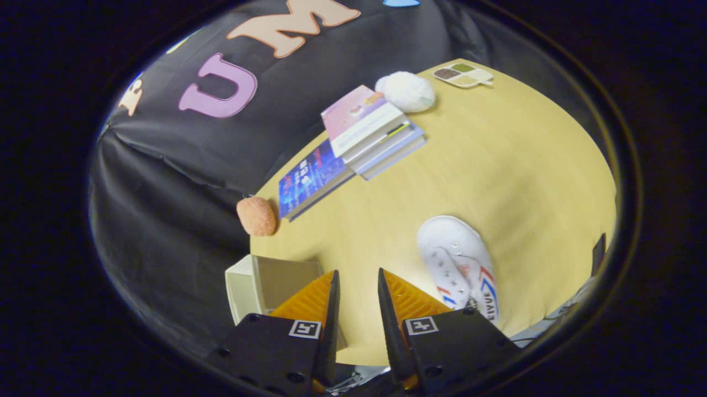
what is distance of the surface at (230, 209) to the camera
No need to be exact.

About 73cm.

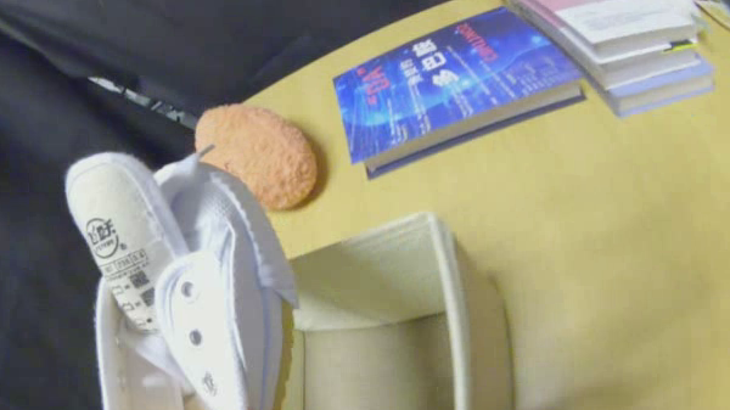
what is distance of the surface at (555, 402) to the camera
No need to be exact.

About 24cm.

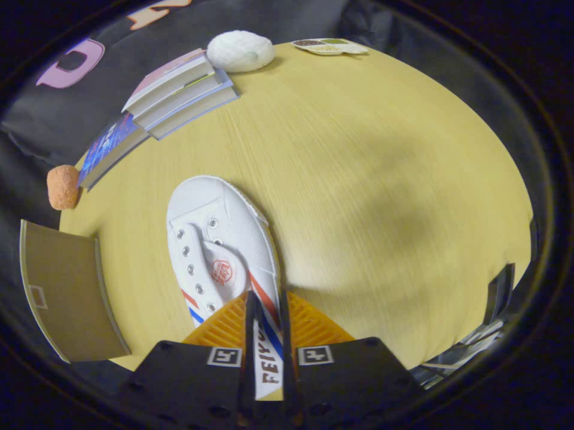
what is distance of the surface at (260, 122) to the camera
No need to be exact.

About 22cm.

